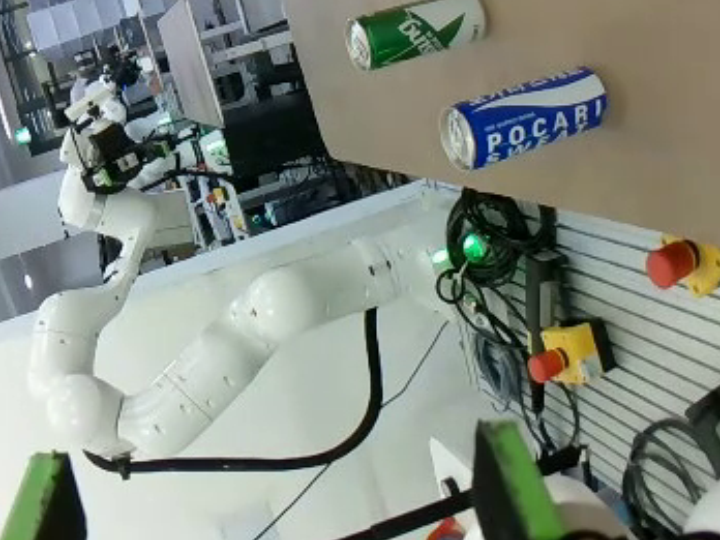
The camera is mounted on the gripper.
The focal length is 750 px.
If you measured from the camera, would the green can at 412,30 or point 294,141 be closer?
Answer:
The green can at 412,30 is in front.
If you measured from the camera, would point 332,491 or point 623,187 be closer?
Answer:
Point 623,187 is in front.
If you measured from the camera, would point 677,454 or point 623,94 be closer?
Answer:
Point 623,94 is in front.
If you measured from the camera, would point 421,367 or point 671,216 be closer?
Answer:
Point 671,216 is in front.
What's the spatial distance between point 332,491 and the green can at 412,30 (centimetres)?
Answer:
Straight line: 121.9 cm.
